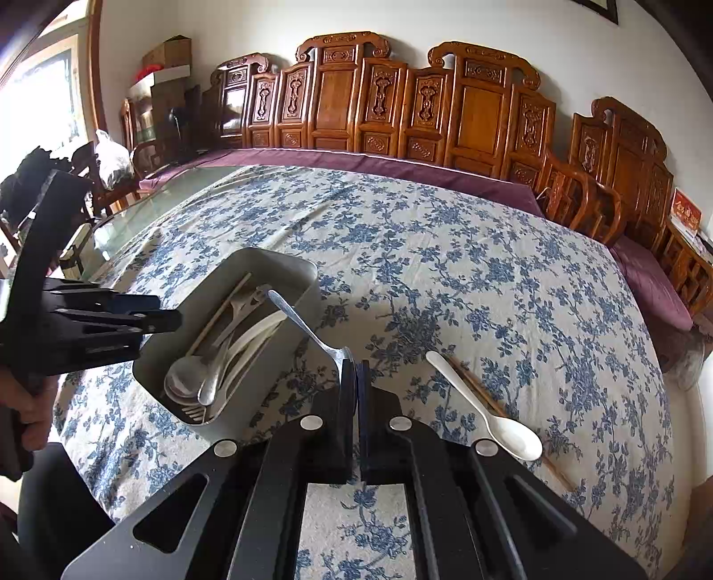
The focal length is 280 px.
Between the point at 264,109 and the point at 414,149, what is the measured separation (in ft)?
2.984

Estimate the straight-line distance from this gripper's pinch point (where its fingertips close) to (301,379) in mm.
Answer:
145

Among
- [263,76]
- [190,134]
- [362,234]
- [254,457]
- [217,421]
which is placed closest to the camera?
[254,457]

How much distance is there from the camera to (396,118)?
106.5cm

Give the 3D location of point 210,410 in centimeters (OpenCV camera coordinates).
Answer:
(-12.9, 9.8, 20.8)

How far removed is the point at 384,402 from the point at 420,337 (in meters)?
0.210

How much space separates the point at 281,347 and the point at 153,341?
0.138 m

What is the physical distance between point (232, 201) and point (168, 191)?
13.60 inches

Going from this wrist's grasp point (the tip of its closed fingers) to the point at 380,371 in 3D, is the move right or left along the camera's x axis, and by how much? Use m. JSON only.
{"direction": "right", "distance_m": 0.024}

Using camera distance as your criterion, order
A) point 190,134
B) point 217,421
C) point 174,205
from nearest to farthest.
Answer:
point 217,421, point 174,205, point 190,134

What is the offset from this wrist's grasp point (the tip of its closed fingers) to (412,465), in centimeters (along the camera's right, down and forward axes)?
(1.5, 0.8, -6.5)

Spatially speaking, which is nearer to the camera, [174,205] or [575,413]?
[575,413]

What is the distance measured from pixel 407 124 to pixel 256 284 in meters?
1.132

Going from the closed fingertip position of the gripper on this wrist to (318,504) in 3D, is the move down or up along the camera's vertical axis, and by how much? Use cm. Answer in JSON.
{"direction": "down", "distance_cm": 12.5}

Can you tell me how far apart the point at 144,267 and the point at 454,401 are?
527mm

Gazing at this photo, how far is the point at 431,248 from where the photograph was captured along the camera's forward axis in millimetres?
419

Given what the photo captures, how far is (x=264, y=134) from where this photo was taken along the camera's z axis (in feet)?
4.348

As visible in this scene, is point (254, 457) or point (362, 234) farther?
point (362, 234)

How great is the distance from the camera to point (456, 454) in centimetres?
7.0

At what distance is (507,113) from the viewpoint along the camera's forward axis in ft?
2.823

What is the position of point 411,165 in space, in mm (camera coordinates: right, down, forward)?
(241, -574, 1049)

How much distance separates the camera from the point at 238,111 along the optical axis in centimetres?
130.8

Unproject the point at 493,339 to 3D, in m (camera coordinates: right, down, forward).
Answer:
(0.163, 0.045, 0.293)

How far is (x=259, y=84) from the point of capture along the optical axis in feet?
3.874

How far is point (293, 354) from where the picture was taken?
27.7cm

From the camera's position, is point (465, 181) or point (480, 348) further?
point (465, 181)

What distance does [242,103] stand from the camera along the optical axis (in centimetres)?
127.3
